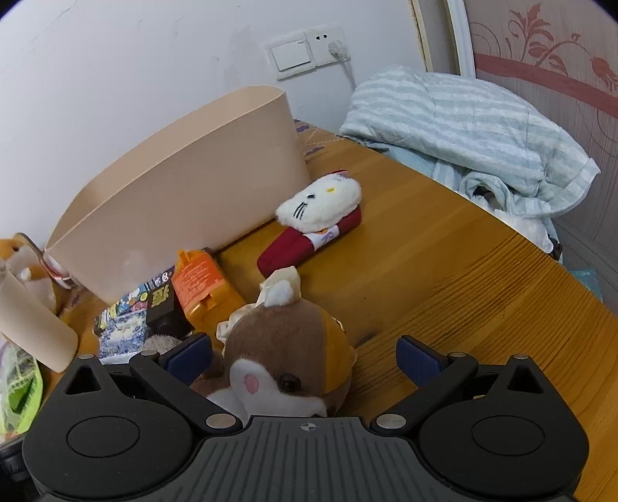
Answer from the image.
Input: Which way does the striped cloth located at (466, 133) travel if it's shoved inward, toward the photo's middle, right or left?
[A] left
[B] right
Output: [A] left
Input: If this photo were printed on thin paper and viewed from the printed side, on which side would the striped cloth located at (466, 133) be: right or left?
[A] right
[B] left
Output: [A] right
